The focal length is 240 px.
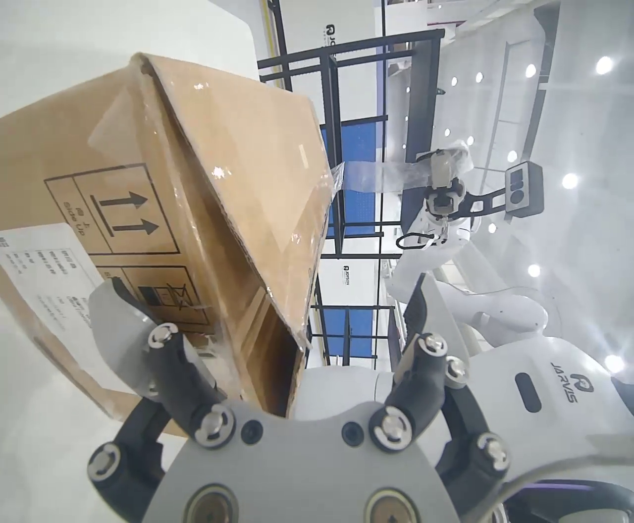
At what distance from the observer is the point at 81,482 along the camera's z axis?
0.564ft

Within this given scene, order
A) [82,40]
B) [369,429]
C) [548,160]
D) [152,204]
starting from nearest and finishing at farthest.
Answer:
[369,429]
[152,204]
[82,40]
[548,160]

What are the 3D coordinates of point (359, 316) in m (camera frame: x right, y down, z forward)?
(0.713, 0.648, 2.995)

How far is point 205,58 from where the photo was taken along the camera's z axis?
0.337 meters

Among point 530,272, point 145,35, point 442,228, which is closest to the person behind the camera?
point 145,35

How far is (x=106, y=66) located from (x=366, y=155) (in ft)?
10.091

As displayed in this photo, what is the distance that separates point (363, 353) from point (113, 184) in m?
4.340

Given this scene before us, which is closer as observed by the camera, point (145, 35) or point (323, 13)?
point (145, 35)

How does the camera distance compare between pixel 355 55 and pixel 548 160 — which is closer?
pixel 355 55

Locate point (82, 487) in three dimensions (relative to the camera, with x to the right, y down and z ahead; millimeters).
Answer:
(-185, 187, 173)

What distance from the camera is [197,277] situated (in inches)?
3.64

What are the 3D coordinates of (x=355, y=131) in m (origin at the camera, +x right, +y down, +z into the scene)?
(0.617, -1.567, 2.747)

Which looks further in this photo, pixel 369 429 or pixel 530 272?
pixel 530 272

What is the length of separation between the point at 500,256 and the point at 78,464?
17.582 ft

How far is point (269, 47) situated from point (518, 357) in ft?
9.943

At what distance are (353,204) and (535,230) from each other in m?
2.872

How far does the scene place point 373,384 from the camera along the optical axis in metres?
0.522

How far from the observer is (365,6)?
6.836 ft

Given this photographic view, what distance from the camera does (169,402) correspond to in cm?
6.4

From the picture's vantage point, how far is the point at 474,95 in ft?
13.505

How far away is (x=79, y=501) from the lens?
16.6cm

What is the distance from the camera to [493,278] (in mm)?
4071

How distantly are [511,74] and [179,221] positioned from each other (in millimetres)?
5528
